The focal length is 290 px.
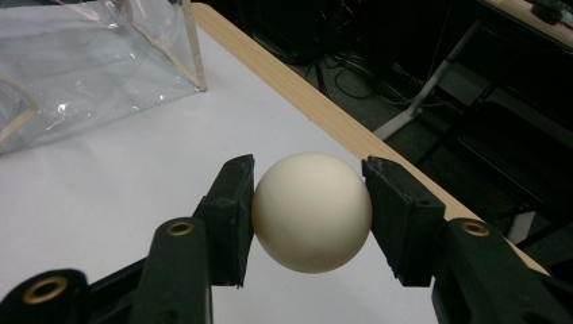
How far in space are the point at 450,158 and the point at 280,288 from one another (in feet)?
4.871

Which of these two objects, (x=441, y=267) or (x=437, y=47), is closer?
(x=441, y=267)

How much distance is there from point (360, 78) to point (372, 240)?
5.233ft

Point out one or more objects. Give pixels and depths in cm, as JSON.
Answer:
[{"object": "cream ball", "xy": [311, 211], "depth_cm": 8.1}]

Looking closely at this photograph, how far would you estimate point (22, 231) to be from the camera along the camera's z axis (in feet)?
0.815

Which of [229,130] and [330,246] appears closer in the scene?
[330,246]

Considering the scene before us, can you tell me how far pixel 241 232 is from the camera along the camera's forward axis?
7.6 centimetres

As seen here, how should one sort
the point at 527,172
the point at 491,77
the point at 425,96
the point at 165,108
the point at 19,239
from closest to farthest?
the point at 19,239 → the point at 165,108 → the point at 527,172 → the point at 491,77 → the point at 425,96

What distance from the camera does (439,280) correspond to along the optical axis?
0.230ft

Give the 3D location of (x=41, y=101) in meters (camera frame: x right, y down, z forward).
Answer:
(-0.283, -0.069, 0.337)

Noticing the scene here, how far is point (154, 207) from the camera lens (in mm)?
292

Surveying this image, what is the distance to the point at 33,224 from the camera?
9.99 inches

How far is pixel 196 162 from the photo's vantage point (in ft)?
1.112

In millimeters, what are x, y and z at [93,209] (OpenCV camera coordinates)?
(-181, 46, 275)

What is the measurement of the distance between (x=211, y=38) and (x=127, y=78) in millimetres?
176

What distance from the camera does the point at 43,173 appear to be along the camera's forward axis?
285 mm

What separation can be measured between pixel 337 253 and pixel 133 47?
1.570ft

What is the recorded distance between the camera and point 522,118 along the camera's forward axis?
1.105 meters
